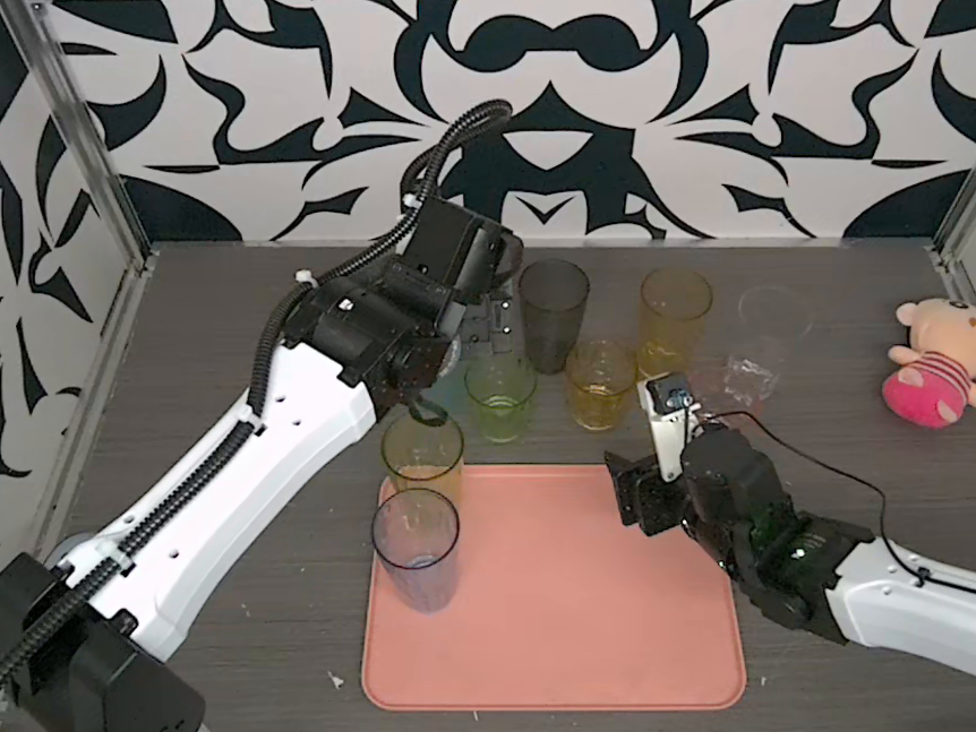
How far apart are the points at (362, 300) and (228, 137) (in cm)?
70.7
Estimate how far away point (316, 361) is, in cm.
51.1
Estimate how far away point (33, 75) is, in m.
1.033
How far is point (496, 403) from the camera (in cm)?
106.0
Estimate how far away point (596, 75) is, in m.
1.088
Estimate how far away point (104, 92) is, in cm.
108.9
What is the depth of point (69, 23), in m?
1.022
